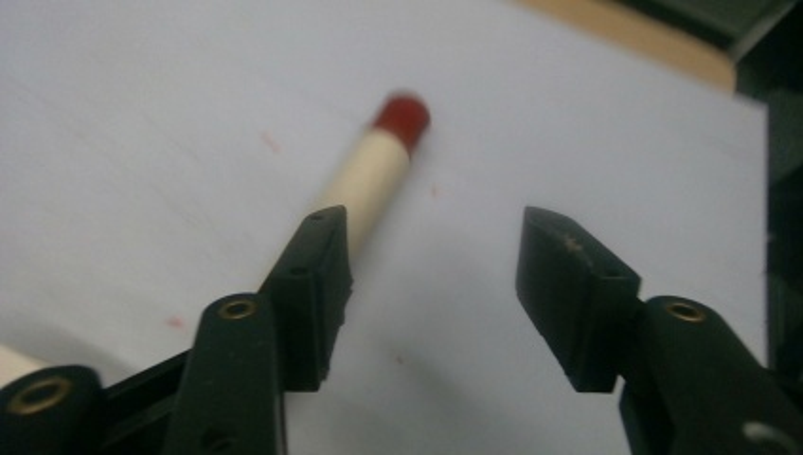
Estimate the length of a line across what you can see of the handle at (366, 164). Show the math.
Real size: about 2.5 cm
Edges: (349, 153), (398, 185)
Size in pixels = sqrt((398 - 349)^2 + (185 - 153)^2) = 59 px
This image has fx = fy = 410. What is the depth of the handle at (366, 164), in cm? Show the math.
Distance from the camera = focal length * real size / size in pixels = 410 * 2.5 / 59 = 17.4 cm
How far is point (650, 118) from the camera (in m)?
0.230
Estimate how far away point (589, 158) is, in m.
0.205
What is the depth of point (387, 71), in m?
0.212
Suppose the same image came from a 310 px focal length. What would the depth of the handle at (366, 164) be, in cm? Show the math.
Distance from the camera = focal length * real size / size in pixels = 310 * 2.5 / 59 = 13.1 cm
